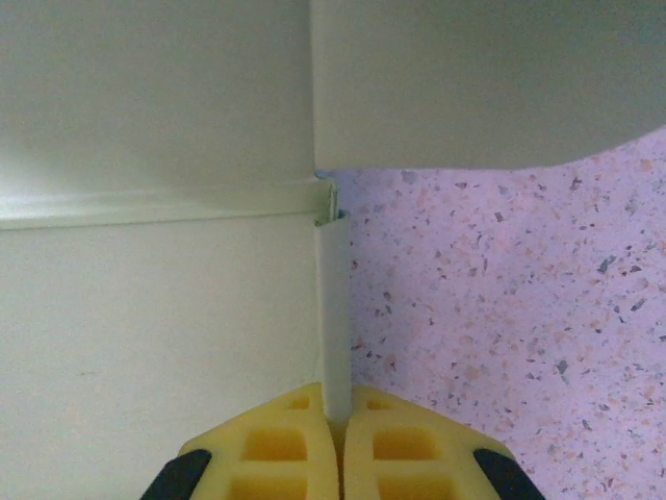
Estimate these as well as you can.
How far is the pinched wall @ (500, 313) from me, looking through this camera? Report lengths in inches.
Close to 4.6 in.

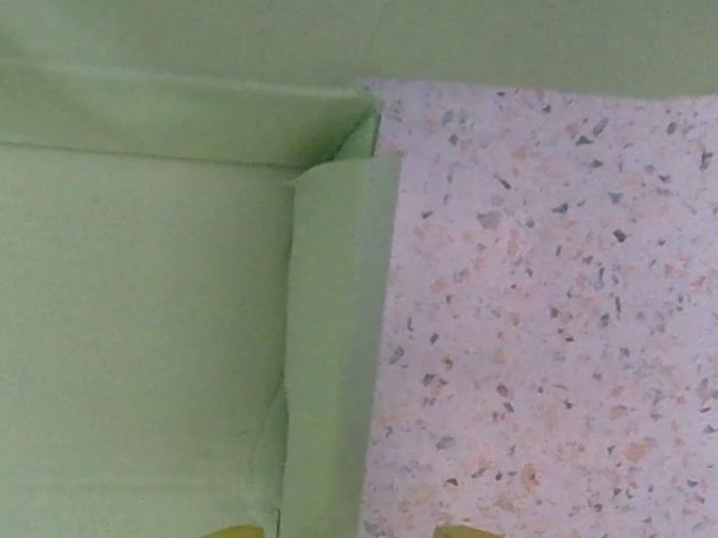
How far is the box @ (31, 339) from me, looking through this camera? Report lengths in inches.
Close to 4.3 in.

